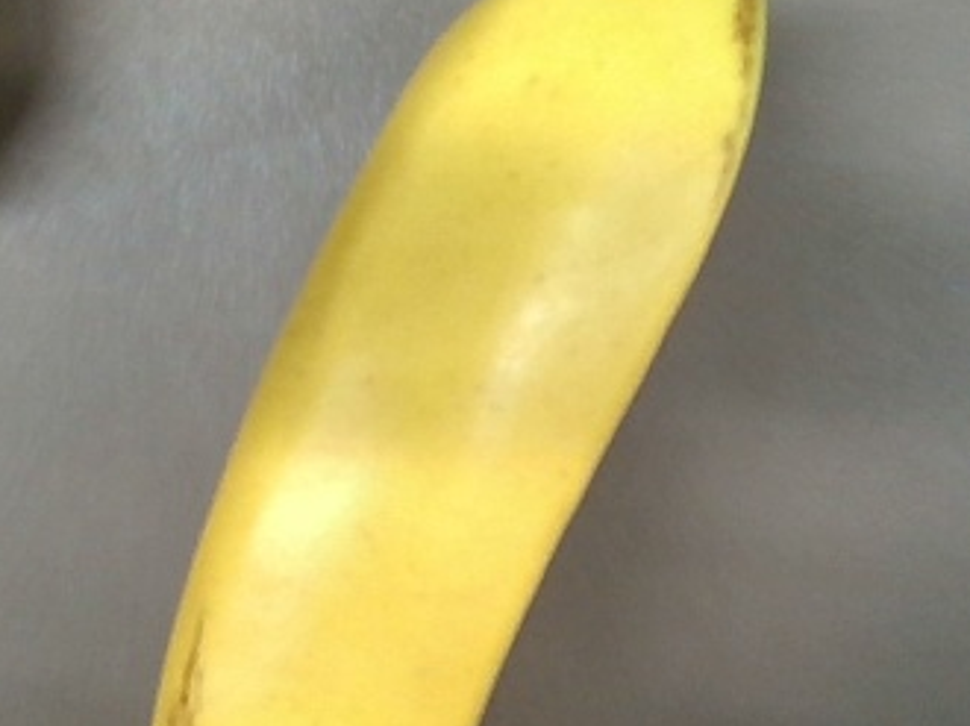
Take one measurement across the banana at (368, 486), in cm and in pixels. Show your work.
Actual size ≈ 3.4 cm
Endpoints: (238, 439), (550, 553)
Size in the image = √((550 − 238)² + (553 − 439)²) = 332 px
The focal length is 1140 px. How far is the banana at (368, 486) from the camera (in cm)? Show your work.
Distance from the camera = focal length × actual size ÷ size in the image = 1140 × 3.4 ÷ 332 = 11.7 cm
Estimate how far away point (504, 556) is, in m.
0.112
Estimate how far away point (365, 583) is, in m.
0.112
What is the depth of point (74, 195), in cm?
17.9
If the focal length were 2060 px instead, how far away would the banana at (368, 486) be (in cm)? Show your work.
Distance from the camera = focal length × actual size ÷ size in the image = 2060 × 3.4 ÷ 332 = 21.1 cm
